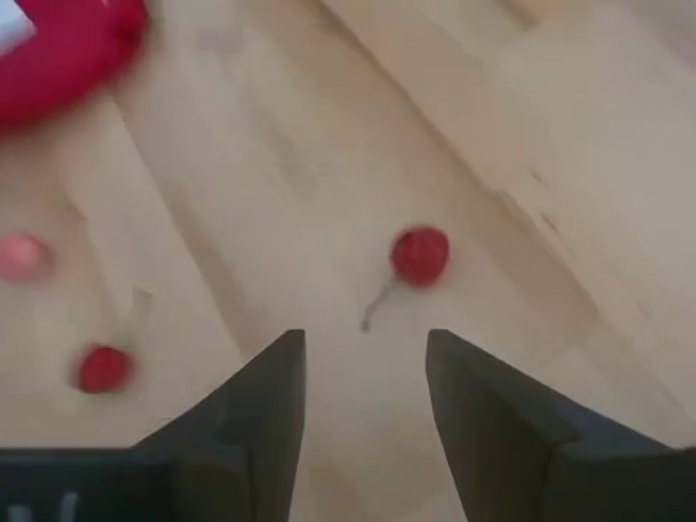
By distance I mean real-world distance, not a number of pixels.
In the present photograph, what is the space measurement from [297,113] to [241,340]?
126 millimetres

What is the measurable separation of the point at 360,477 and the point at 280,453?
0.13m

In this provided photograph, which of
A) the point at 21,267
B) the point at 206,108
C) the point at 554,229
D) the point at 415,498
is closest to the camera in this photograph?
the point at 415,498

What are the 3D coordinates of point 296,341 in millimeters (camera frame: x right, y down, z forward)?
(-11, 17, 96)

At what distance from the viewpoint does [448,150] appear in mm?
236

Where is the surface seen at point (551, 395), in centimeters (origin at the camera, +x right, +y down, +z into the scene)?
(3.2, 2.1, 7.5)

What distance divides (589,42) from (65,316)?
12.01 inches

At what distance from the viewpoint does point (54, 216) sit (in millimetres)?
263

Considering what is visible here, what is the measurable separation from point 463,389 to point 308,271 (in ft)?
0.48

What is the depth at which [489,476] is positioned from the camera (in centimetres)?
7.7

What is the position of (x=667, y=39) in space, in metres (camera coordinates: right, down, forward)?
(0.157, -0.109, 0.237)

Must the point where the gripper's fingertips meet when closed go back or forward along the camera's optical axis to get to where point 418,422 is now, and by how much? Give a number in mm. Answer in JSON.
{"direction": "forward", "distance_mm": 86}

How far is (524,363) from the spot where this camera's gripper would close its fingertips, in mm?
112

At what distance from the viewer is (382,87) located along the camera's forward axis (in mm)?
255

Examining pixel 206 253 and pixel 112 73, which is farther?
pixel 112 73

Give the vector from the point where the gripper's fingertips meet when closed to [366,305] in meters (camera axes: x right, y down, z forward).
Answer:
(0.002, 0.001, 0.106)

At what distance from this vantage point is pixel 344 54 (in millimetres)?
267

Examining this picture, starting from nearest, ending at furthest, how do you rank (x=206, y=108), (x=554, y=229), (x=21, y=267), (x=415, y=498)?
(x=415, y=498) < (x=554, y=229) < (x=21, y=267) < (x=206, y=108)

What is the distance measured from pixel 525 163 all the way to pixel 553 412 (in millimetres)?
181

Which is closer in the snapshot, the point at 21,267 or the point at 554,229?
the point at 554,229

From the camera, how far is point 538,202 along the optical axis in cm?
21.9

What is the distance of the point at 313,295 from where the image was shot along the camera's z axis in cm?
22.1

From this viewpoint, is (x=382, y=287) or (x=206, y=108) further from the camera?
(x=206, y=108)

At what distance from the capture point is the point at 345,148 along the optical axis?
0.25 metres

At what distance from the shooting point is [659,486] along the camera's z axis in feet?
0.14

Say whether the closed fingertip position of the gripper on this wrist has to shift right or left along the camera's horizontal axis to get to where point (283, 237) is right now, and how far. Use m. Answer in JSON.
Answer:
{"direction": "left", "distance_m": 0.038}

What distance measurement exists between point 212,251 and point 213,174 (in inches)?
1.79
